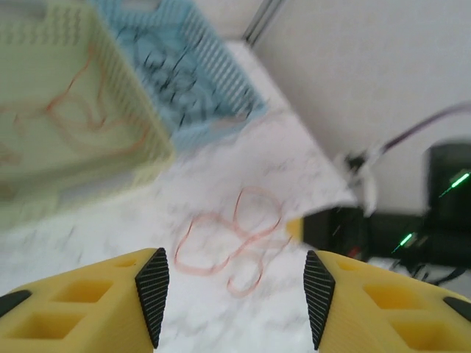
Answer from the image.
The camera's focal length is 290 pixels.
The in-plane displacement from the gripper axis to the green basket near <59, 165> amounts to 24 cm to the left and 10 cm down.
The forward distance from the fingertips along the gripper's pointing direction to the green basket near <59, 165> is 26 cm.
